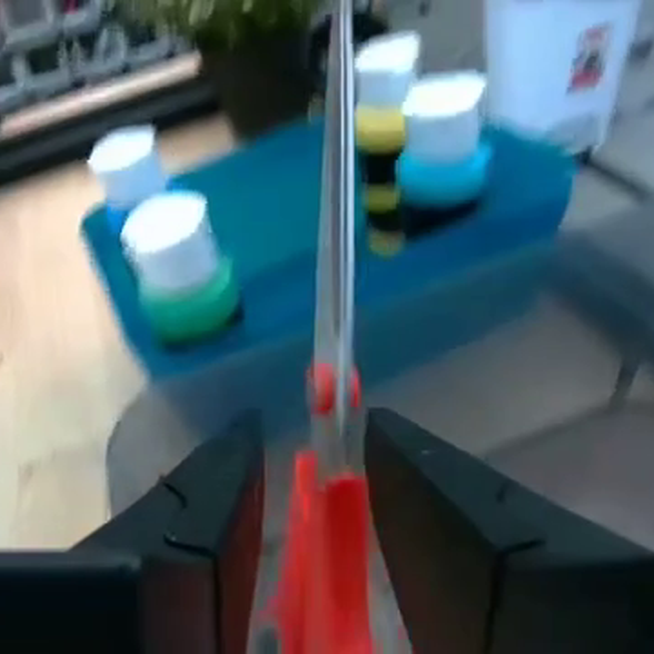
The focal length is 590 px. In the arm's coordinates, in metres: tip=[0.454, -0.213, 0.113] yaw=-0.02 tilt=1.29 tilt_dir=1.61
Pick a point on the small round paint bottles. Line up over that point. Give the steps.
Small round paint bottles: at (171, 246)
Going straight down, the gripper lands: below the image
Error right in the image ≈ -0.037 m
Error up in the image ≈ 0.081 m
Image right, in the arm's axes = (cos(yaw), sin(yaw)) = (cos(-0.02), sin(-0.02)) = (1.000, -0.020)
Image up, in the arm's axes = (-sin(yaw), cos(yaw)) = (0.020, 1.000)
Move = error right × image right + error up × image up = -0.037 × (1.000, -0.020) + 0.081 × (0.020, 1.000) = (-0.035, 0.082) m
Target = tip + move = (0.454, -0.213) + (-0.035, 0.082) = (0.419, -0.131) m
Length of the move = √((-0.035)² + 0.082²) = 0.089 m
Lined up before the move (within 0.02 m)? 0.089 ≥ 0.02, so no
